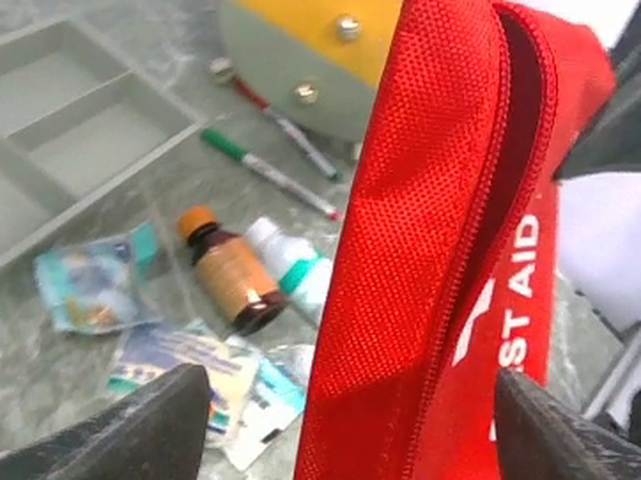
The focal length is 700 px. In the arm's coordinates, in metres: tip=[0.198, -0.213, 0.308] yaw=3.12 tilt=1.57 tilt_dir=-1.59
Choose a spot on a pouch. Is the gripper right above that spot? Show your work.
Pouch: pixel (432, 277)
Where the gripper would land: (322, 439)
Gap right in the image ≈ 0.005 m
Gap up in the image ≈ 0.025 m
Image right, in the arm's axes = (cos(yaw), sin(yaw)) = (cos(3.12), sin(3.12)) = (-1.000, 0.022)
Image up, in the arm's axes = (-sin(yaw), cos(yaw)) = (-0.022, -1.000)
Move = gap right × image right + gap up × image up = 0.005 × (-1.000, 0.022) + 0.025 × (-0.022, -1.000) = (-0.006, -0.025) m
Goal = tip + move = (0.198, -0.213) + (-0.006, -0.025) = (0.192, -0.238) m
Length of the move = √((-0.006)² + (-0.025)²) = 0.026 m
Lined up (within 0.02 m)? 0.026 ≥ 0.02, so no
